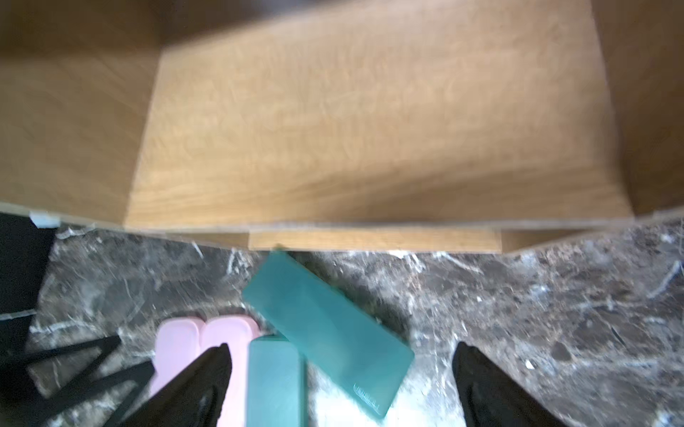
Q: How far from the tips of my gripper is the green case at (338, 337) (centimeters)? Leave out the unit.
A: 17.1
